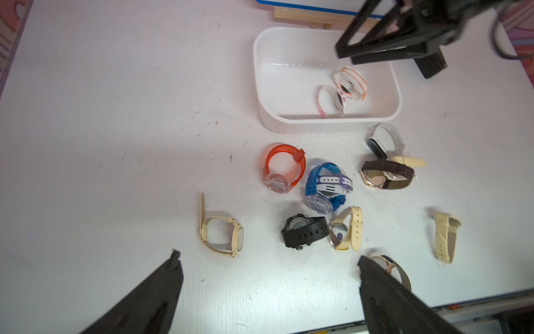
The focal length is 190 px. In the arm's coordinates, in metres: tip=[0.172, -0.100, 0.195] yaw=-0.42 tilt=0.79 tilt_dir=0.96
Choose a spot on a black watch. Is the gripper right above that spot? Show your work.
Black watch: pixel (303, 230)
Where the gripper would land: (244, 241)
Offset right in the image ≈ 0.071 m
Offset up in the image ≈ 0.016 m
Image right, in the arm's axes = (cos(yaw), sin(yaw)) = (cos(-0.42), sin(-0.42)) = (0.913, -0.408)
Image up, in the arm's axes = (-sin(yaw), cos(yaw)) = (0.408, 0.913)
Move = offset right * image right + offset up * image up = 0.071 * (0.913, -0.408) + 0.016 * (0.408, 0.913) = (0.071, -0.014) m
Target = tip + move = (0.172, -0.100) + (0.071, -0.014) = (0.243, -0.114) m
Distance to move = sqrt(0.071^2 + (-0.014)^2) = 0.072 m
Lined up (within 0.02 m)? 0.072 >= 0.02, so no
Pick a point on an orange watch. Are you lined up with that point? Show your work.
Orange watch: pixel (275, 181)
Where the gripper would land: (244, 241)
Offset right in the image ≈ 0.041 m
Offset up in the image ≈ 0.078 m
Image right, in the arm's axes = (cos(yaw), sin(yaw)) = (cos(-0.42), sin(-0.42)) = (0.913, -0.408)
Image up, in the arm's axes = (-sin(yaw), cos(yaw)) = (0.408, 0.913)
Move = offset right * image right + offset up * image up = 0.041 * (0.913, -0.408) + 0.078 * (0.408, 0.913) = (0.069, 0.054) m
Target = tip + move = (0.172, -0.100) + (0.069, 0.054) = (0.241, -0.046) m
Distance to move = sqrt(0.069^2 + 0.054^2) = 0.088 m
Lined up (within 0.02 m)? 0.088 >= 0.02, so no
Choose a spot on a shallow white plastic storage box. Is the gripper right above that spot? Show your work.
Shallow white plastic storage box: pixel (297, 63)
Where the gripper would land: (244, 241)
Offset right in the image ≈ 0.094 m
Offset up in the image ≈ 0.307 m
Image right, in the arm's axes = (cos(yaw), sin(yaw)) = (cos(-0.42), sin(-0.42)) = (0.913, -0.408)
Image up, in the arm's axes = (-sin(yaw), cos(yaw)) = (0.408, 0.913)
Move = offset right * image right + offset up * image up = 0.094 * (0.913, -0.408) + 0.307 * (0.408, 0.913) = (0.211, 0.242) m
Target = tip + move = (0.172, -0.100) + (0.211, 0.242) = (0.383, 0.142) m
Distance to move = sqrt(0.211^2 + 0.242^2) = 0.321 m
Lined up (within 0.02 m)? 0.321 >= 0.02, so no
